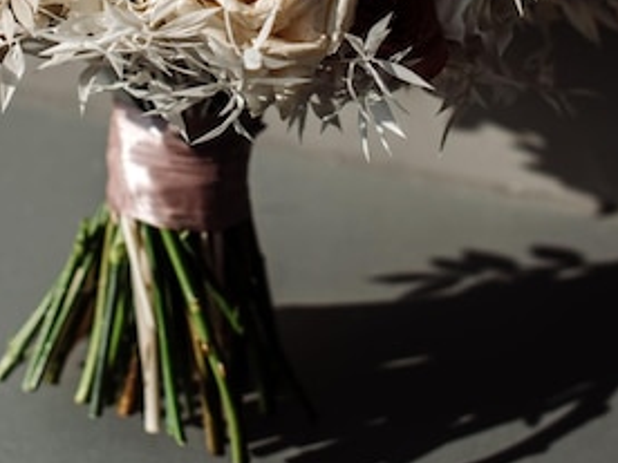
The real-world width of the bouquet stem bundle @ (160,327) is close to 0.118 meters.
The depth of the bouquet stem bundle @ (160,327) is 1.067 meters.
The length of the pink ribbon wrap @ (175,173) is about 0.066 meters.
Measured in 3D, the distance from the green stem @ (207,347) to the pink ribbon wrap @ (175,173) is 0.079 meters.
